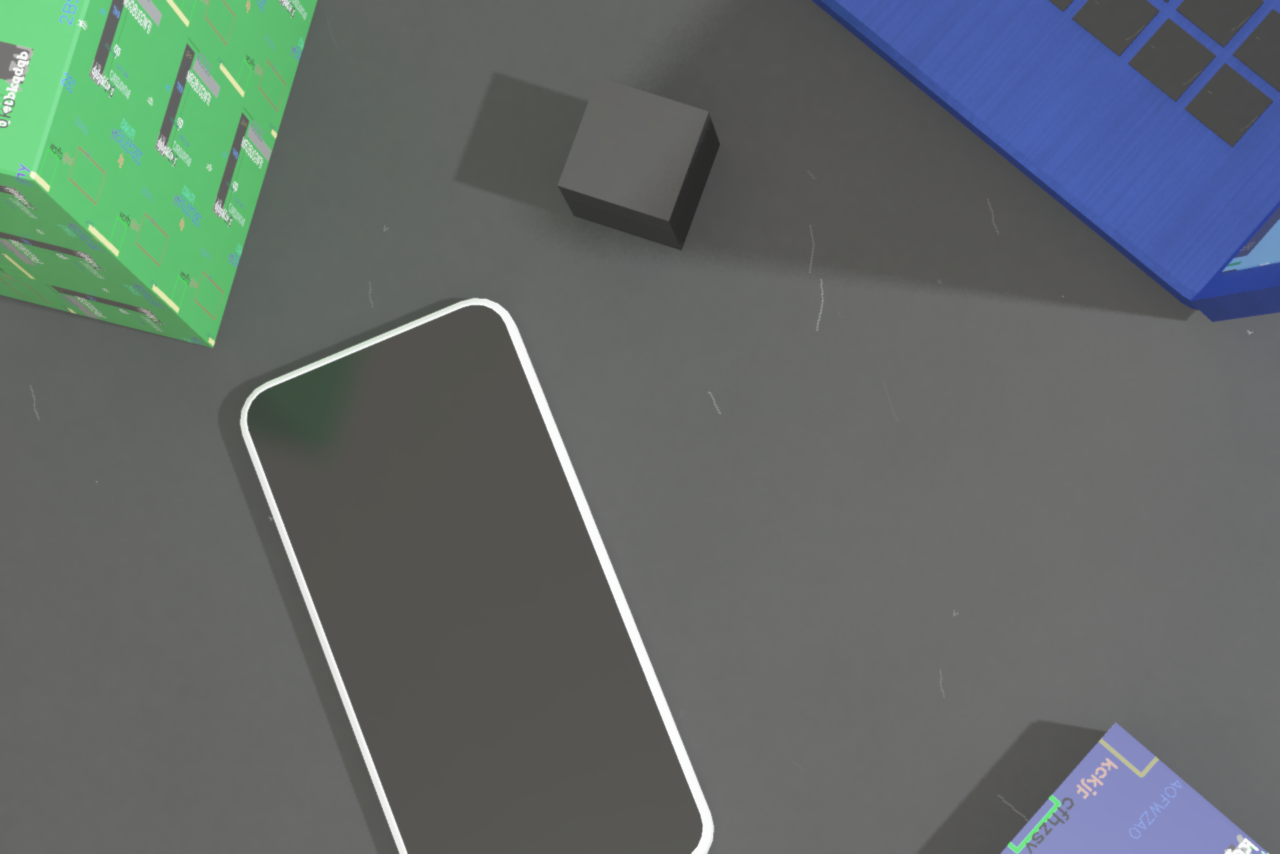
The spot at <1192, 131> lies at a distance from the cube @ <639, 163> of about 143 mm.
The spot at <364, 558> lies at a distance from the spot at <980, 61> of about 206 mm.
The spot at <1159, 284> lies at a distance from the spot at <71, 488> of about 292 mm.
The spot at <459, 649> lies at a distance from the spot at <295, 391> of about 82 mm.
From the viewpoint of this photo, the spot at <364, 558> is 922 mm away.
